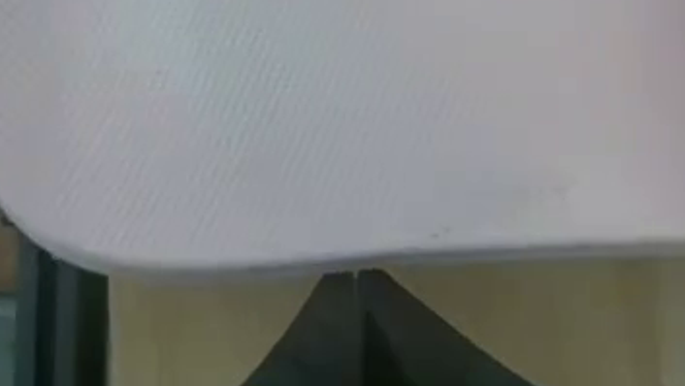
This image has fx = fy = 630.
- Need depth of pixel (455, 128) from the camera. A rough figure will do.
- 10 cm.
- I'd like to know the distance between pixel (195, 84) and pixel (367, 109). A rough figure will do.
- 3 cm.
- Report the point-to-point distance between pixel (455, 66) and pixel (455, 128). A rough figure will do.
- 1 cm.
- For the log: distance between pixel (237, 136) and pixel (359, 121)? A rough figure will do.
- 2 cm.
